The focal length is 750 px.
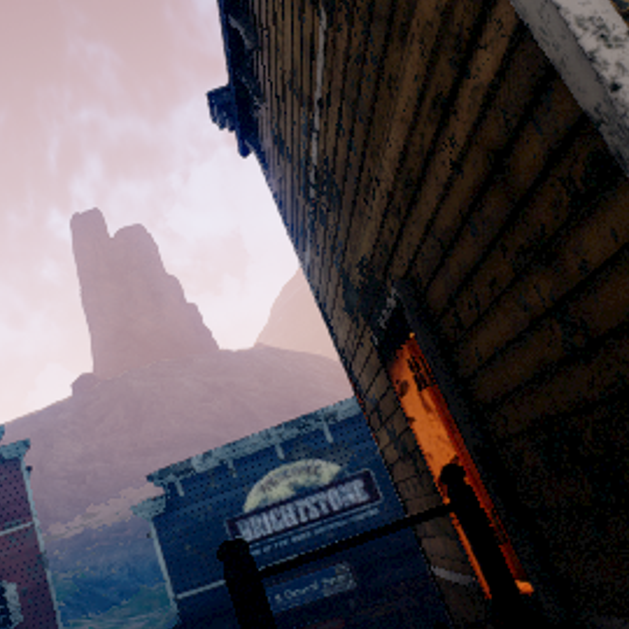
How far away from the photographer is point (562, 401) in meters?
3.90

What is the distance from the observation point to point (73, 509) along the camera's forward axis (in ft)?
247

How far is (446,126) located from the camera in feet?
12.8

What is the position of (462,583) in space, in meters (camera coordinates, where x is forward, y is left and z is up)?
(8.12, -1.36, -2.60)

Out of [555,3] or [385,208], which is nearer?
[555,3]

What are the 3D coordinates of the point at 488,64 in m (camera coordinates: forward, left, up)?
(3.20, -0.70, 1.05)

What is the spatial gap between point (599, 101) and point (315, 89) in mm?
3851

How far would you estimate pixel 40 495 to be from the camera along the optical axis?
7729 centimetres

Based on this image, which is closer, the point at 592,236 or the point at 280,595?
the point at 592,236

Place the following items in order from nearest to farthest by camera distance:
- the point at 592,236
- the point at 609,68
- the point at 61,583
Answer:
1. the point at 609,68
2. the point at 592,236
3. the point at 61,583

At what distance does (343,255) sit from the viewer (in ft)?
25.1

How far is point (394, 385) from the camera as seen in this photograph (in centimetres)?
714

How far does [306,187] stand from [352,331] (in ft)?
5.82

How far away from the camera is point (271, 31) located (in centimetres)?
695

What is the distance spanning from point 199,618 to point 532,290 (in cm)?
2352

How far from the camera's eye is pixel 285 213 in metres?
10.5

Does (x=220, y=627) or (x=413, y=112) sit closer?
(x=413, y=112)

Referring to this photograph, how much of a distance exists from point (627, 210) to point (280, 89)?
5398 mm

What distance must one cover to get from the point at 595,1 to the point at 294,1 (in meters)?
3.62

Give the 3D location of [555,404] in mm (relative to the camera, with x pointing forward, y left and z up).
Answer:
(3994, -1126, -407)

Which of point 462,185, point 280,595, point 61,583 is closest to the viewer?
point 462,185

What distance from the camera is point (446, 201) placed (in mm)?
4336

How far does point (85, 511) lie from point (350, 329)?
7249 centimetres
